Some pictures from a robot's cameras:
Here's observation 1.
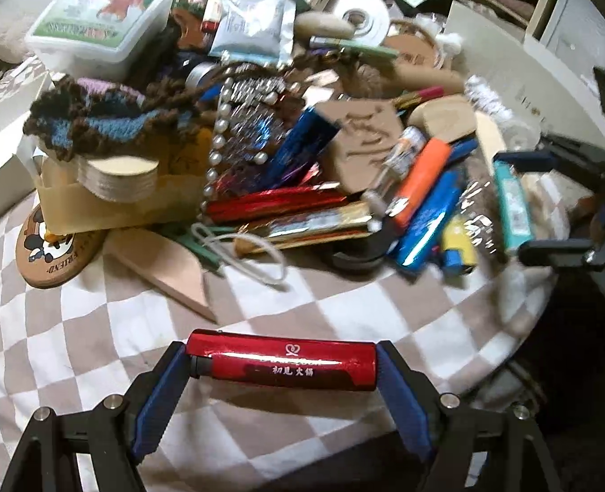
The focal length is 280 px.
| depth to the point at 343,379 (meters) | 0.091 |
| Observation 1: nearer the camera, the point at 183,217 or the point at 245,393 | point at 245,393 |
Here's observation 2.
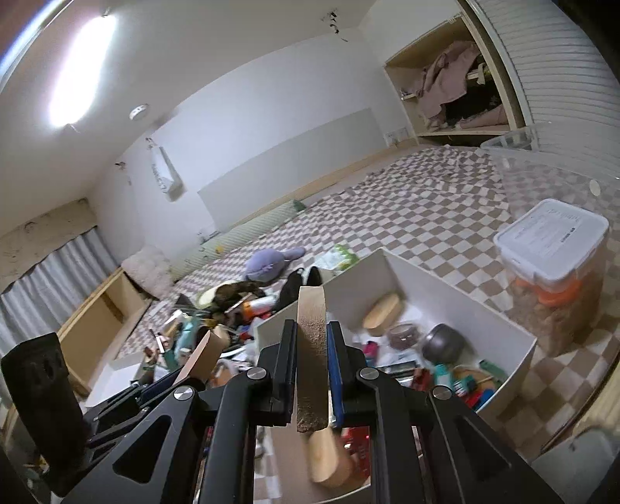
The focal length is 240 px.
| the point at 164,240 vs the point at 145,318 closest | point at 145,318 |
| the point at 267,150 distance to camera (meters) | 1.246 |
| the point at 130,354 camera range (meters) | 0.693 |
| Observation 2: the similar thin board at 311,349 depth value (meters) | 0.114 |
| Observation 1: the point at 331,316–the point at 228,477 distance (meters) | 0.083 |
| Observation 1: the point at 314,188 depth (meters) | 0.132 |
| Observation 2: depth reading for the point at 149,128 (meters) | 1.037 |
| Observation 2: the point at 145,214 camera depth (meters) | 1.271 |
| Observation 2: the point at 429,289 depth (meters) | 0.308 |
